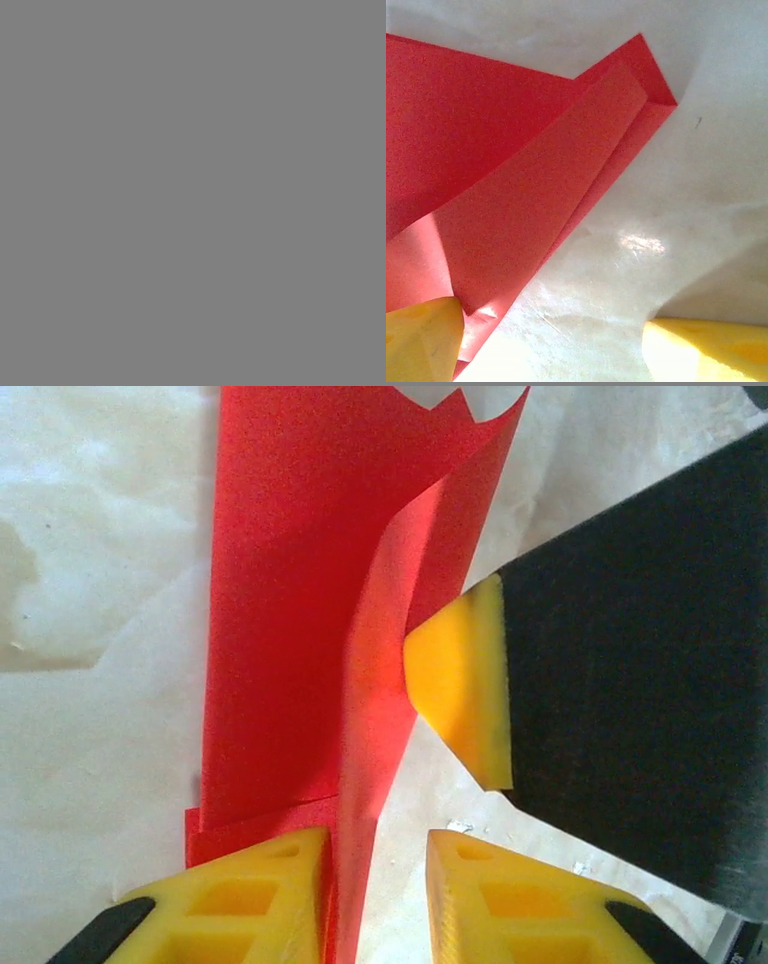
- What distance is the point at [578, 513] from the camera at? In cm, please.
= 17.9
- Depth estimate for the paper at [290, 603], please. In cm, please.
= 10.0
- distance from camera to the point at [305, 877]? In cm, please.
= 7.0
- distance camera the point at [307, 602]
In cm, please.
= 10.3
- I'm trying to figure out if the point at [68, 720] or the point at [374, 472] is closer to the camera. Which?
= point at [68, 720]
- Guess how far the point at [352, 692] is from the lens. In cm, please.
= 11.1
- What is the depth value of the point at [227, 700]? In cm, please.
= 9.2
